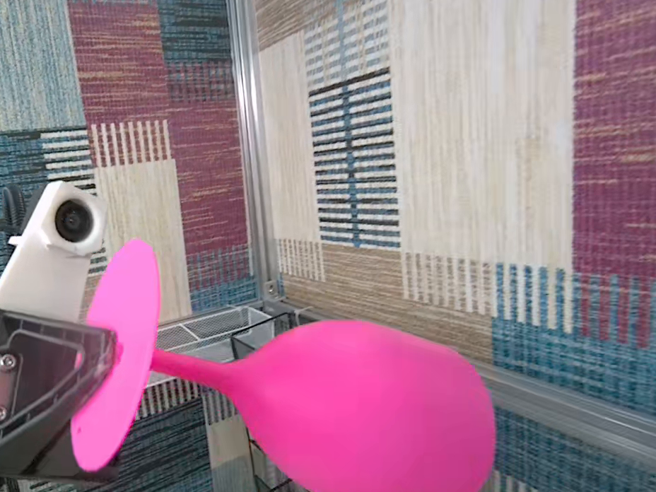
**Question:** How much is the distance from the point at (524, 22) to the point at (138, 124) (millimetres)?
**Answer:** 523 millimetres.

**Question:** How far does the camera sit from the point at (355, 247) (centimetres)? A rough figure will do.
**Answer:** 74 centimetres.

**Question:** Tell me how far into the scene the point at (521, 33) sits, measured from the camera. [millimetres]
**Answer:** 522 millimetres.

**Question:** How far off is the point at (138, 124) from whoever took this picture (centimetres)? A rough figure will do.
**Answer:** 73 centimetres.

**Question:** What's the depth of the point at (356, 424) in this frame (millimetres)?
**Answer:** 196 millimetres.

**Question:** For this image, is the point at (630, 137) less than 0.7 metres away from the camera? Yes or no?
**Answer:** Yes.

